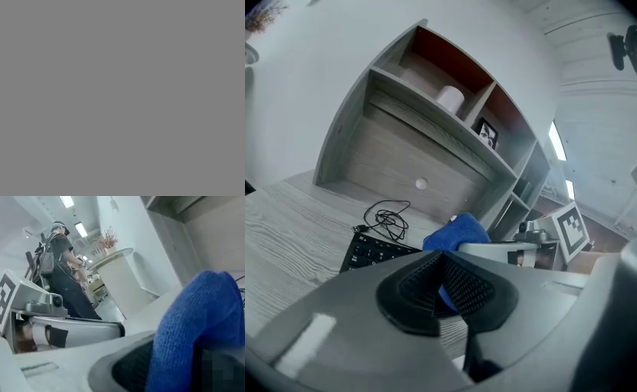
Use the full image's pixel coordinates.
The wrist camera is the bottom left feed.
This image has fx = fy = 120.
(1) What's the depth of the blue cloth at [199, 312] in this frame? In inches, please.
Solution: 2.8
(2) How far from the camera would you say point [210, 217] is? In inches, please.
Solution: 10.6
(3) Distance of point [122, 302] relative to the blue cloth at [199, 312]? In inches, please.
Solution: 45.6
(4) Estimate depth: point [122, 302]. In inches, please.
Solution: 48.3
